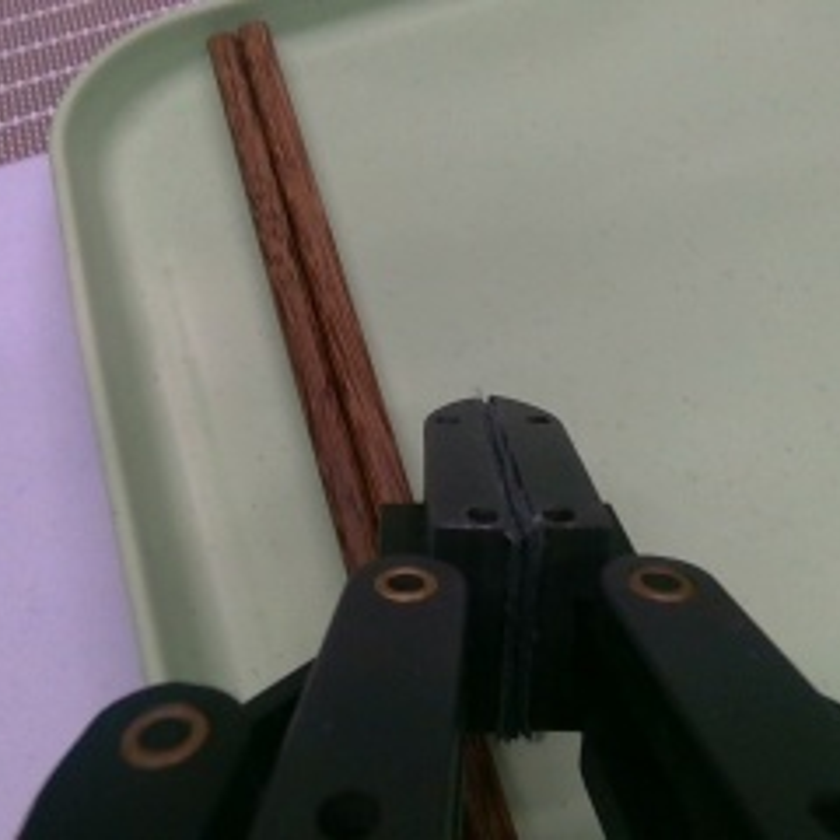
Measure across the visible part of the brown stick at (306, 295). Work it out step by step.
Actual span ≈ 1.2 cm
Opposite edges: (279, 303), (346, 284)
Span in pixels = √((346 − 279)² + (303 − 284)²) = 70 px
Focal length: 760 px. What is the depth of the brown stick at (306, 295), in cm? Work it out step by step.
Depth = focal length × actual span / span in pixels = 760 × 1.2 / 70 = 13.0 cm
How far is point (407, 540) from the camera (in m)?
0.083
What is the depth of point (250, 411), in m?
0.128
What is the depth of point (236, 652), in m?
0.110
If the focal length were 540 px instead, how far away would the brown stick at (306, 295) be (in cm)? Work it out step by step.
Depth = focal length × actual span / span in pixels = 540 × 1.2 / 70 = 9.3 cm
